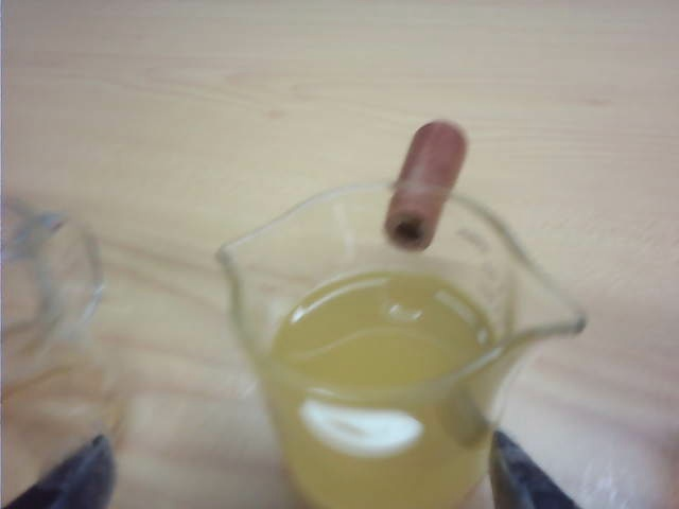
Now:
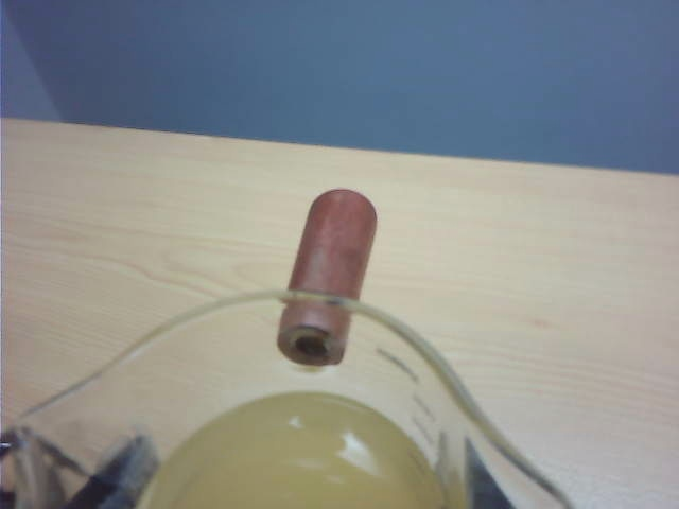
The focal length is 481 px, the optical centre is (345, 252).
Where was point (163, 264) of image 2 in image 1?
[148, 79]
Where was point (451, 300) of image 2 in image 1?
[484, 90]
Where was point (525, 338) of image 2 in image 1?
[577, 115]
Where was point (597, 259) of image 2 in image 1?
[660, 50]
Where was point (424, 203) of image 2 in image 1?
[451, 17]
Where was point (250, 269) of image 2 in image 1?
[246, 78]
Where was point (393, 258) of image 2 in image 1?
[414, 61]
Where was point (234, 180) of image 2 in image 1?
[232, 14]
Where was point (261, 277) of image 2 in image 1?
[258, 83]
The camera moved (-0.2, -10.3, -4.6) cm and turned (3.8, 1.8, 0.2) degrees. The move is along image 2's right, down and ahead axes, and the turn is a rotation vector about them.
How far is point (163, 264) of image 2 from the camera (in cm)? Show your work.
Same point in image 1: (148, 79)
Lens distortion: small
Corrected for the turn = (148, 79) rotated by (-3.8, -1.8, -0.2) degrees = (134, 113)
Parallax in y = 113 - 264 = -151 px
Pixels from centre = 113 - 252 = -139 px
Depth = (focal length * move down - pixels from centre * move ahead) / parallax = (481 * (-10.3) - (-139) * (-4.6)) / (-151) = (-4954.3 - 639.4) / (-151) = -5593.7 / (-151) = 37.0 cm
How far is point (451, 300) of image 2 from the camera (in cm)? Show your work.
Same point in image 1: (484, 90)
Lens distortion: small
Corrected for the turn = (484, 90) rotated by (-3.8, -1.8, -0.2) degrees = (465, 126)
Parallax in y = 126 - 300 = -174 px
Pixels from centre = 126 - 252 = -126 px
Depth = (focal length * move down - pixels from centre * move ahead) / parallax = (481 * (-10.3) - (-126) * (-4.6)) / (-174) = (-4954.3 - 579.6) / (-174) = -5533.9 / (-174) = 31.8 cm
